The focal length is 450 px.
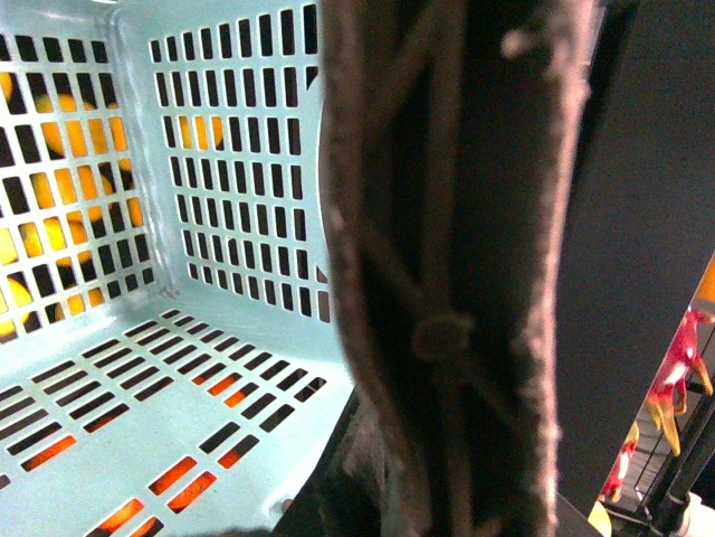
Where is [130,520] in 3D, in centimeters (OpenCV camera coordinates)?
(-10.3, 11.1, 20.0)

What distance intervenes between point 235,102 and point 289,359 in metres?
0.167

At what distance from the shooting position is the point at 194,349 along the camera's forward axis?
0.993ft

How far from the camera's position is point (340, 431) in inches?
3.41

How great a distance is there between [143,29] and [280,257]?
0.550 feet

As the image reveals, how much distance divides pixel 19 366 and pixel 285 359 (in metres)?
0.166

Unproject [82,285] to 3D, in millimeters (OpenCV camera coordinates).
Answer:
(-189, 8, 303)

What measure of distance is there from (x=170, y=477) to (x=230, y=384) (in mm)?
65

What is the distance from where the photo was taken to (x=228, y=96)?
10.86 inches

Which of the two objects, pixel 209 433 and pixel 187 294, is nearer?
pixel 209 433

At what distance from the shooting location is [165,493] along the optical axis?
211 millimetres

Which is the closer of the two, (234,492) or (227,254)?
(234,492)

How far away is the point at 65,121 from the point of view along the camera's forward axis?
272mm

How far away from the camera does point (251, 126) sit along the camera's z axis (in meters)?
0.278

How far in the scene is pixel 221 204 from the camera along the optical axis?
0.310 m

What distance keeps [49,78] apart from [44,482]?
224 mm

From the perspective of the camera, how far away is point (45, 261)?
27.9 cm

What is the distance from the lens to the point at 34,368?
27.9 cm

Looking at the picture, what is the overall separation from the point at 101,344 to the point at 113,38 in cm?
20.1

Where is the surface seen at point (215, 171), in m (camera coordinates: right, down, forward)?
(-0.096, -0.070, 0.301)
